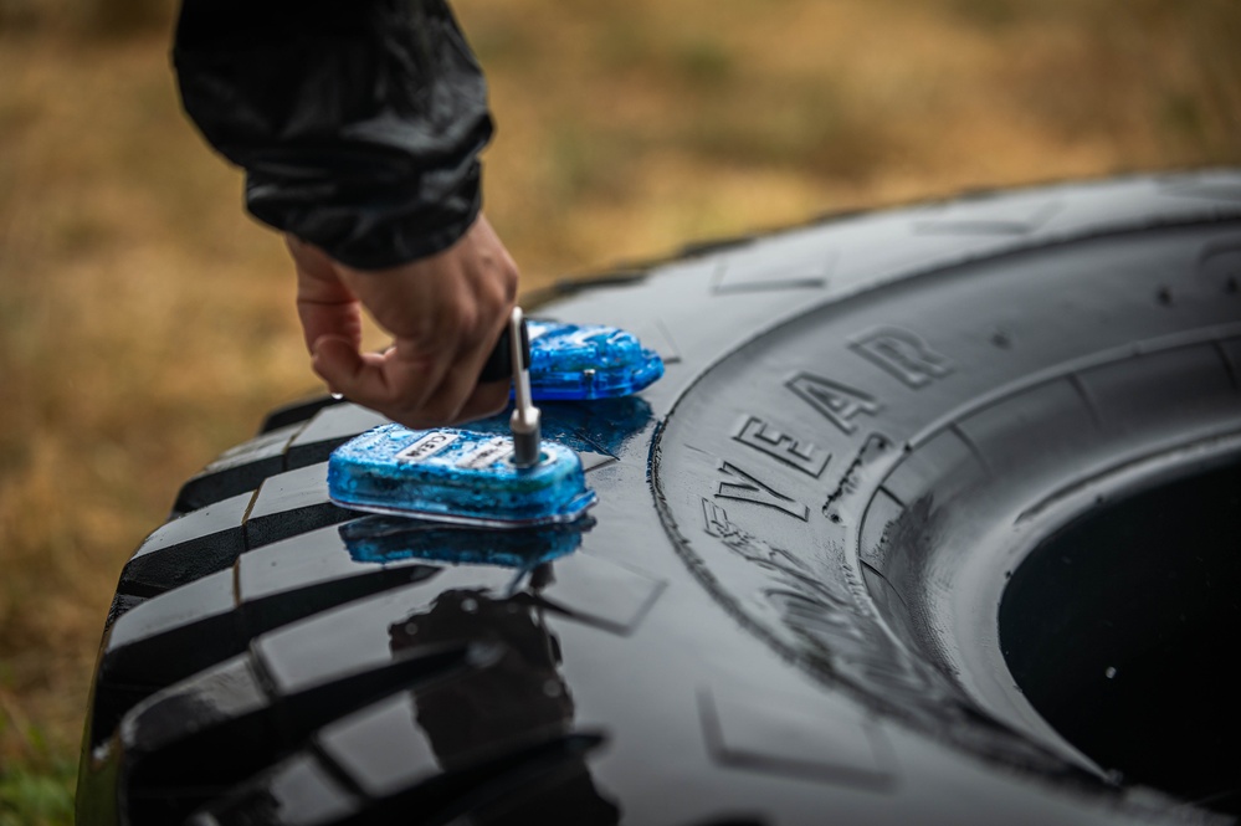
spatial distance the metal rod at 522,399 to the blue plastic device at 457,477: 4.6 centimeters
Euclidean distance pixel 168,621 to pixel 693,373: 31.9 centimeters
deeper object, pixel 168,621 vs pixel 1169,358: pixel 1169,358
the metal rod at 522,399 distance to camera: 76.7 centimeters
the blue plastic device at 457,477 camera range: 77.3 centimeters
line length pixel 1169,358 to pixel 1051,562: 23.3 centimeters
range to pixel 693,373: 93.1 centimeters
pixel 1051,562 distance to camera: 91.1 centimeters
